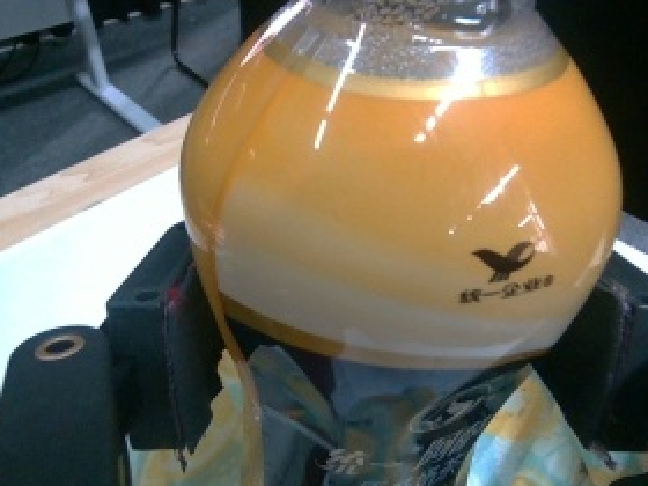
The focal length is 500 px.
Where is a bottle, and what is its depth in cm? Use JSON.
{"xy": [399, 167], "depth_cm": 5.9}
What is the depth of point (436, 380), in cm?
6.9
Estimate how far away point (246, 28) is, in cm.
135.8
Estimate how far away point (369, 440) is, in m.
0.08
